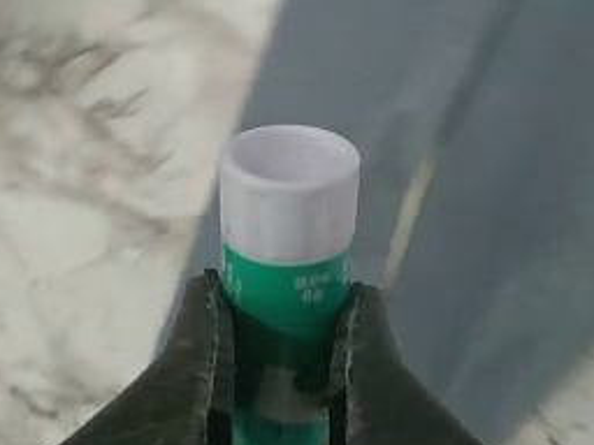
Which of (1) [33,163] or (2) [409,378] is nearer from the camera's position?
(2) [409,378]

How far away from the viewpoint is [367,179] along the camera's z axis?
337 millimetres

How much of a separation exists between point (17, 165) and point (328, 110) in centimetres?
16.7

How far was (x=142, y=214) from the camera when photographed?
39.3cm

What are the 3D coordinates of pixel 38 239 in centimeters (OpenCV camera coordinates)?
(-11.8, 0.8, 42.3)

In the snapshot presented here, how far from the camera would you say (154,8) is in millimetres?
395

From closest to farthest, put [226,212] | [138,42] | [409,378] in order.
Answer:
[409,378] < [226,212] < [138,42]

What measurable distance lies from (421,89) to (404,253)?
6.0 cm

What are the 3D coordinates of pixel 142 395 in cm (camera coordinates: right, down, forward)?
(-1.6, 1.8, 9.9)

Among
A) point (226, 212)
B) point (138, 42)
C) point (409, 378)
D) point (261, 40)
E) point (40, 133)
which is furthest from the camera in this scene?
point (40, 133)

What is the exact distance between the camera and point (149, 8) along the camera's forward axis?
0.40m

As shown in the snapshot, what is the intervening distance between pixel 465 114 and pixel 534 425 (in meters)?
0.11

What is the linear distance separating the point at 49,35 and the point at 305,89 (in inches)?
5.64

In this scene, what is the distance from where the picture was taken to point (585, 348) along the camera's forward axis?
0.29 metres

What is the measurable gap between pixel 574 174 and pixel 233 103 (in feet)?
0.47

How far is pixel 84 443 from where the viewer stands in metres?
0.09

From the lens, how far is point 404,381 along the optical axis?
101 millimetres

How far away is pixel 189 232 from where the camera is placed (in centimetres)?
38.0

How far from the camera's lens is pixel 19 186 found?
0.43m

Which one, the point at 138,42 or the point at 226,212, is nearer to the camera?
the point at 226,212

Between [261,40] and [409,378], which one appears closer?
[409,378]

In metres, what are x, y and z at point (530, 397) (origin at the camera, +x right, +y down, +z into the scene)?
(0.077, 0.058, 0.300)
